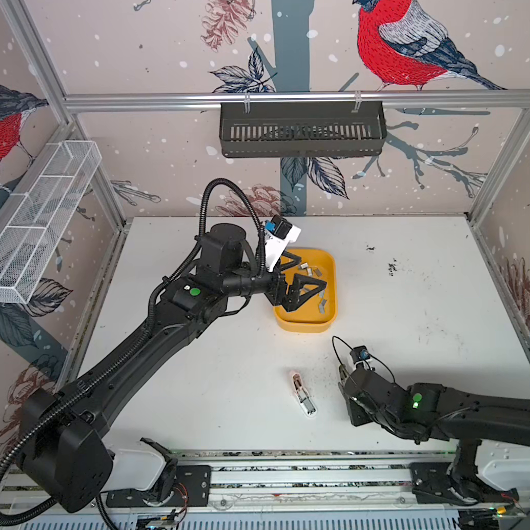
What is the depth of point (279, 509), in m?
0.727
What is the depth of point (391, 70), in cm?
91.9
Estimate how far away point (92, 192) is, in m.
1.130
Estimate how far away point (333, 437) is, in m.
0.814
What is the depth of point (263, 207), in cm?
125.2
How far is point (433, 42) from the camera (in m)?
0.871
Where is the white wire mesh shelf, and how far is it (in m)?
(36, 213), 0.815 m
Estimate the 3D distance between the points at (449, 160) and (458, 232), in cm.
24.0
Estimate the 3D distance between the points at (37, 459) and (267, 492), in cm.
47.6
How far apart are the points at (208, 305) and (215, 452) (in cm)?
44.5
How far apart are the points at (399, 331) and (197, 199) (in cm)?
74.2
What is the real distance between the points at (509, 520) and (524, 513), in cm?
3.1
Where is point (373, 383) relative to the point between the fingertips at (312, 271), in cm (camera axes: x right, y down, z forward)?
10.0, 18.8, -7.1
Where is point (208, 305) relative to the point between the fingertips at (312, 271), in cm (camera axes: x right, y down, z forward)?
-16.8, 4.0, -16.4
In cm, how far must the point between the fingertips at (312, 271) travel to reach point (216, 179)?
26.1
